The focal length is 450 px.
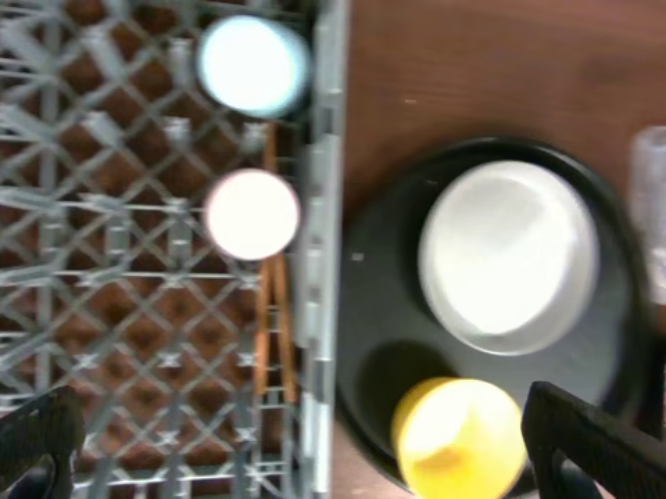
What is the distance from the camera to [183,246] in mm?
372

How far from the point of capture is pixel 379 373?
0.43 meters

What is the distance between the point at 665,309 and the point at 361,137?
395 millimetres

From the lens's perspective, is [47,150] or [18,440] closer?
[18,440]

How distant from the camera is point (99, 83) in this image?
0.36 meters

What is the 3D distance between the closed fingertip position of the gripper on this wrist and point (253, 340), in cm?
30.2

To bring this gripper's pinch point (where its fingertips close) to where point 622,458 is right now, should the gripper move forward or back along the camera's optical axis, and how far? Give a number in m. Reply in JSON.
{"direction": "back", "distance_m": 0.025}

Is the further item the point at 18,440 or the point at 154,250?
the point at 154,250

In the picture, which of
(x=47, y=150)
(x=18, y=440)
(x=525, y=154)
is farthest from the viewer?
(x=525, y=154)

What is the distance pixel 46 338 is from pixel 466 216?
387 millimetres

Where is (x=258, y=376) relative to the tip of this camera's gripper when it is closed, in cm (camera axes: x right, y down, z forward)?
(-5.7, 7.4, 28.5)

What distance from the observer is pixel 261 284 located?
14.84 inches

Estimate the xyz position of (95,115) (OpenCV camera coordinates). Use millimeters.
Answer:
(-171, -96, 312)

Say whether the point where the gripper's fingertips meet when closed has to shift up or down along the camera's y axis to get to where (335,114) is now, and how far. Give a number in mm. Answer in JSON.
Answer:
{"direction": "up", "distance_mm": 128}

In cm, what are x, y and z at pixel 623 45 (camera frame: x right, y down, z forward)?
(31.4, -22.2, 50.3)

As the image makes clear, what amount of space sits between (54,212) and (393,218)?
29.1cm

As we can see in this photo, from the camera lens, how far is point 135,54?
14.39 inches

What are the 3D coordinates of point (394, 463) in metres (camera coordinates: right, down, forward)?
(0.058, 0.206, 0.434)

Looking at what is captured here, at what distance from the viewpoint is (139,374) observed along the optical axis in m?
0.37

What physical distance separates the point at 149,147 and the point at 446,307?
1.002ft

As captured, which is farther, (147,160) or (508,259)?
(508,259)

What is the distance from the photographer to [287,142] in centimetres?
39.7

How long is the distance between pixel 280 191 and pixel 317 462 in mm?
192

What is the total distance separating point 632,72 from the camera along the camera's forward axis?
50.6 centimetres

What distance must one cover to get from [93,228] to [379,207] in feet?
0.81

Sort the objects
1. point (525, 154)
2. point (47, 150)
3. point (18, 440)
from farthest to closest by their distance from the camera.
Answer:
point (525, 154) > point (47, 150) > point (18, 440)

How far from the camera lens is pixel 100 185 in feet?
1.19
